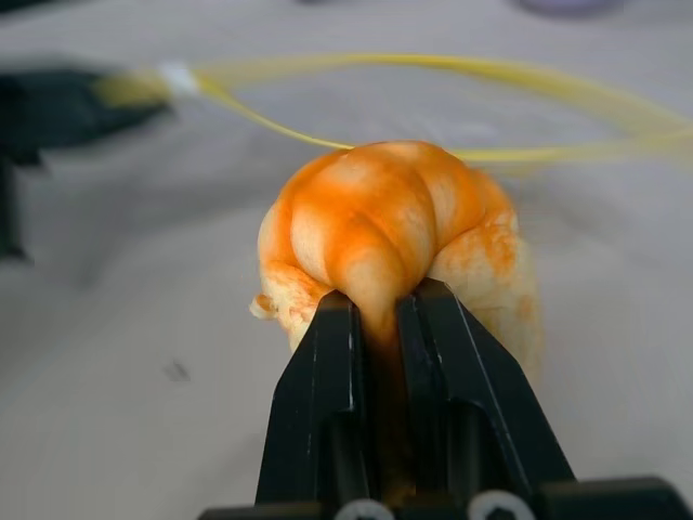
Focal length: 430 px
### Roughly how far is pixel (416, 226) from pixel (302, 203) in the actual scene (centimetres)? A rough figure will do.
Roughly 3 centimetres in a straight line.

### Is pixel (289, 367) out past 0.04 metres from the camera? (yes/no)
Yes.

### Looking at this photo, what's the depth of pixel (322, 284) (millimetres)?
About 93 millimetres.

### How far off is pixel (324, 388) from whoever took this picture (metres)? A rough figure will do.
Looks like 0.06 metres.

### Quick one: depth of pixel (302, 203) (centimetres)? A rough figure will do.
10 centimetres from the camera.

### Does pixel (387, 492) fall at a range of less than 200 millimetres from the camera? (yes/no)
Yes.

